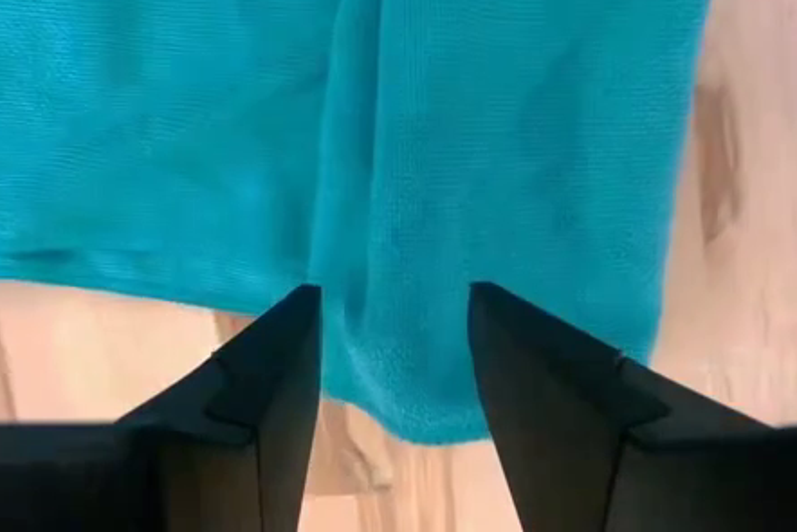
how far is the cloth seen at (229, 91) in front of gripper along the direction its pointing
64 millimetres
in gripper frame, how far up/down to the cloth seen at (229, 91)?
32 millimetres up
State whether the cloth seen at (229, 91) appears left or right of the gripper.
left
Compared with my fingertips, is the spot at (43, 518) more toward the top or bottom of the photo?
bottom
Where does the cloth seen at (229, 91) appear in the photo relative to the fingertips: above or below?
above
